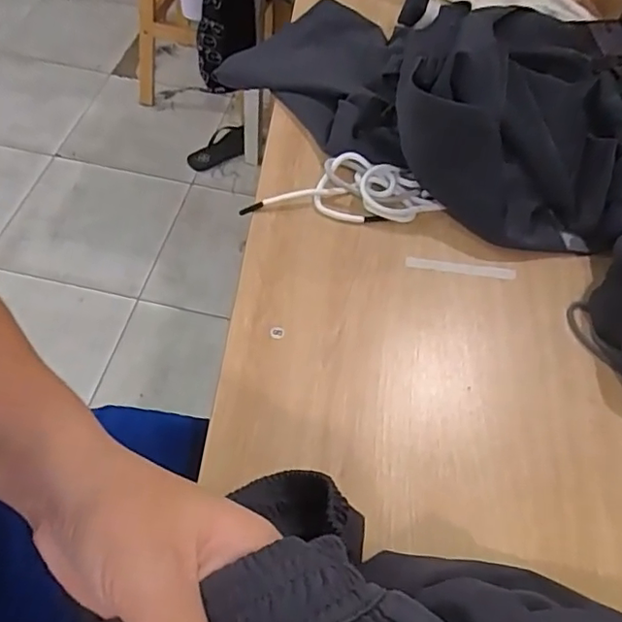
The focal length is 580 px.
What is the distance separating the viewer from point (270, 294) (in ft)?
1.579

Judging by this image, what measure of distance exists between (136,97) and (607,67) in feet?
4.968

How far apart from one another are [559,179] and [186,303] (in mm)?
983

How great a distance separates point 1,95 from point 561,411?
202.5 centimetres

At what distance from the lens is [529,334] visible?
48.3cm

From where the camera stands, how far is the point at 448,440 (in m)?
0.430

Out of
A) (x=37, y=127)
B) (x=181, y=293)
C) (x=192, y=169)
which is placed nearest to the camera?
(x=181, y=293)

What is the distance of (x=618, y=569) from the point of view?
0.383 m

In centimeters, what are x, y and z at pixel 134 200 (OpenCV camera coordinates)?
(-48.7, -30.3, 157.1)

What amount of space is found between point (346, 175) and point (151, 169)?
3.955 ft

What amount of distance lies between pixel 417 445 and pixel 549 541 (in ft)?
0.345

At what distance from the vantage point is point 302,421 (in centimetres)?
42.0

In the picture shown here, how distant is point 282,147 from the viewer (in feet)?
1.952

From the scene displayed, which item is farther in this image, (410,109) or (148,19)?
(148,19)

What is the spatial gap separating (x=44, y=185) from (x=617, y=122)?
143.0cm

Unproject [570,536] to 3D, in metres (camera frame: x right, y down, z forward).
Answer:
(0.175, 0.152, 0.394)

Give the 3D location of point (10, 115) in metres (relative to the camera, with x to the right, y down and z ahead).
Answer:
(-0.976, -0.631, 1.845)

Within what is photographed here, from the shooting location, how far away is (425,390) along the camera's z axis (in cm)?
44.9

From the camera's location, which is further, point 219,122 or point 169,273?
point 219,122

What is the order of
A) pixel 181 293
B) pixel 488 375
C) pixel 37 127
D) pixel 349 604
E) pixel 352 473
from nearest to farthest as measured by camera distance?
pixel 349 604 → pixel 352 473 → pixel 488 375 → pixel 181 293 → pixel 37 127

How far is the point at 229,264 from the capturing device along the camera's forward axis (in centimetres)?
138.7

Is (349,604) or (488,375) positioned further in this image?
(488,375)

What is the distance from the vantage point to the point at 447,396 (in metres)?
0.448
